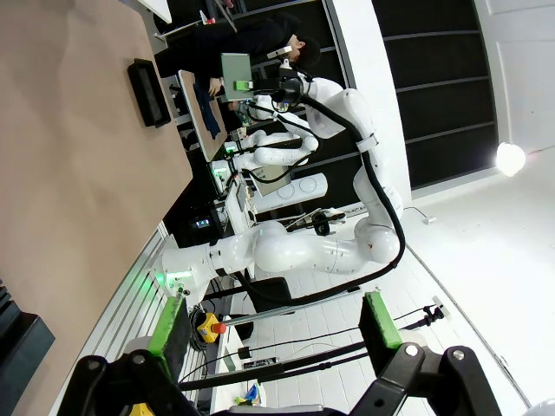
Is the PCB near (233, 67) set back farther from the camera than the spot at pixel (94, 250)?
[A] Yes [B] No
A
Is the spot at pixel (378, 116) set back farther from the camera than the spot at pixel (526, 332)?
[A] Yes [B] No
A
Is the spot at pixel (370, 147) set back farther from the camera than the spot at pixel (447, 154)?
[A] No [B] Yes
A
